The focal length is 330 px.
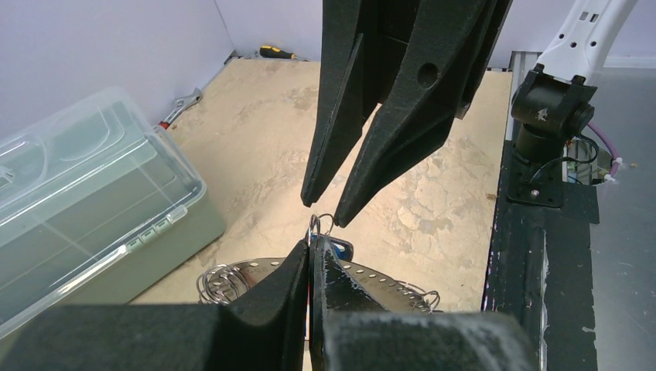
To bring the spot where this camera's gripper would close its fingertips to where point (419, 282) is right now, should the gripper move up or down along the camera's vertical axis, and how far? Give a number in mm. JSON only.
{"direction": "down", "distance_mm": 99}

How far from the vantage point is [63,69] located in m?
0.595

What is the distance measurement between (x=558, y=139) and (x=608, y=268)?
0.558 ft

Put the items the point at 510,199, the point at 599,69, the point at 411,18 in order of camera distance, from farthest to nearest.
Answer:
the point at 510,199 > the point at 599,69 > the point at 411,18

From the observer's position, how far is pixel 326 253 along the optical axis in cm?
12.0

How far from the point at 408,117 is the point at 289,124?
0.579 m

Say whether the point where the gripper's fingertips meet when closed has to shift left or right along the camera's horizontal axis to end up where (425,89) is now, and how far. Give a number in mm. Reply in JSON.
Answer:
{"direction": "right", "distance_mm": 44}

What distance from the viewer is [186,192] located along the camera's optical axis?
443 mm

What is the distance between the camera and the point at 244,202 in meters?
0.578

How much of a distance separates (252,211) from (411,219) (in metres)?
0.261

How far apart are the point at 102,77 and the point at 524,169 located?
789 mm

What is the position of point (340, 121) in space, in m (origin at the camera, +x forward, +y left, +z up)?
(0.154, -0.004, 0.031)

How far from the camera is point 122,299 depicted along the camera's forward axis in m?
0.472

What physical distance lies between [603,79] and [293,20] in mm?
676

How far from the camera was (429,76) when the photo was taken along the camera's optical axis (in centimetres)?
12.9

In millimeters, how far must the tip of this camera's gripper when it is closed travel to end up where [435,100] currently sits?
84

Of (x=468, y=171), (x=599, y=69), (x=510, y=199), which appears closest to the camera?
(x=599, y=69)

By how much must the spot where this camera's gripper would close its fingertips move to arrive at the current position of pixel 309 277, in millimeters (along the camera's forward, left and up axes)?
(-33, 0, -7)

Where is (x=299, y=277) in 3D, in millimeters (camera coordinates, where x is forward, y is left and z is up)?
(99, 10, -26)

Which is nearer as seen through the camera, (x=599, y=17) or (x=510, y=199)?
(x=599, y=17)

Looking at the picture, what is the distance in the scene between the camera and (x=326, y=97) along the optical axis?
14.9cm

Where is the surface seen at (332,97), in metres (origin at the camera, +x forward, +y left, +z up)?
(0.148, 0.000, 0.041)

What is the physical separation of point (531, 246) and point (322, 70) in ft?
1.327

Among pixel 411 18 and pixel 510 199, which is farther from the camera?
pixel 510 199

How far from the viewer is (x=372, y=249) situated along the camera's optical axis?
1.561ft

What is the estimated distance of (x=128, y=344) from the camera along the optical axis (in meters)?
0.031

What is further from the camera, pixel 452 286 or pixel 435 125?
pixel 452 286
